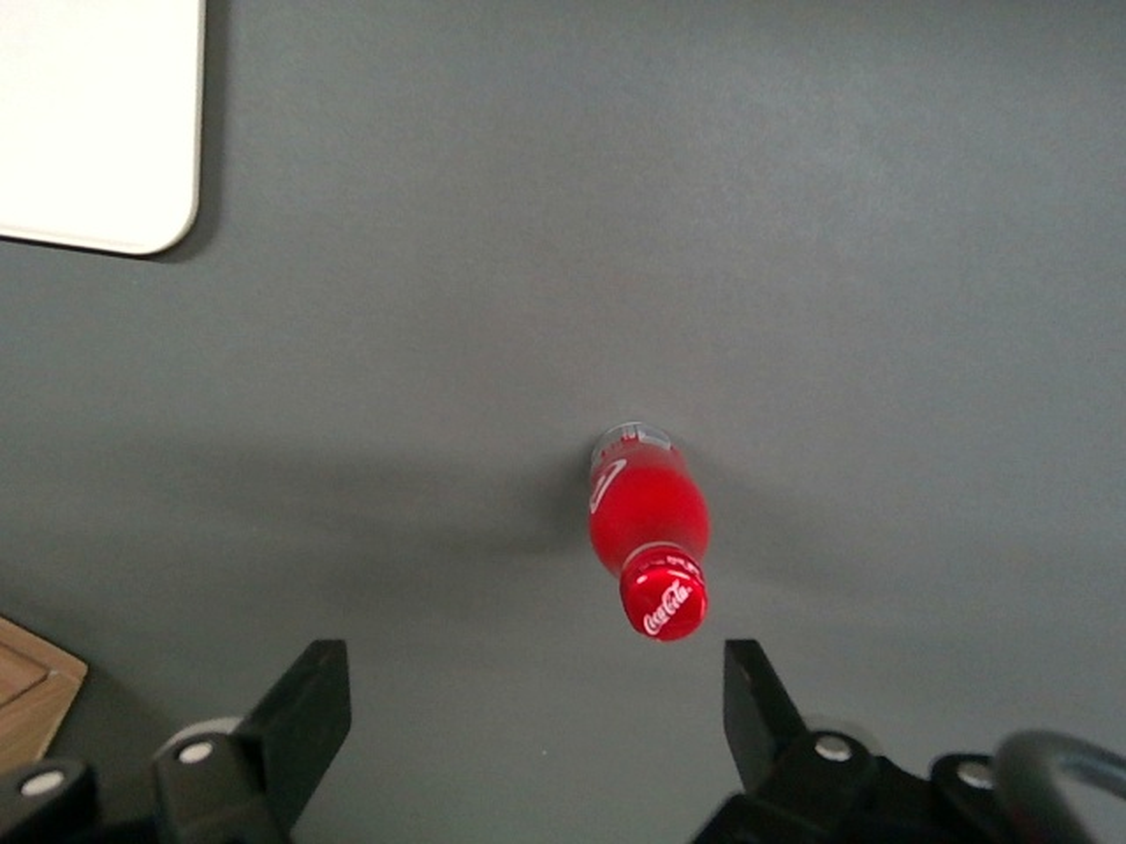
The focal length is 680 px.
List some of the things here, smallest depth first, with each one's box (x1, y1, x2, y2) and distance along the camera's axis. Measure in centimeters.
1. red coca-cola bottle: [589, 422, 709, 642]; 25.6 cm
2. white rectangular board: [0, 0, 206, 255]; 36.7 cm
3. brown wooden box: [0, 619, 88, 774]; 40.1 cm

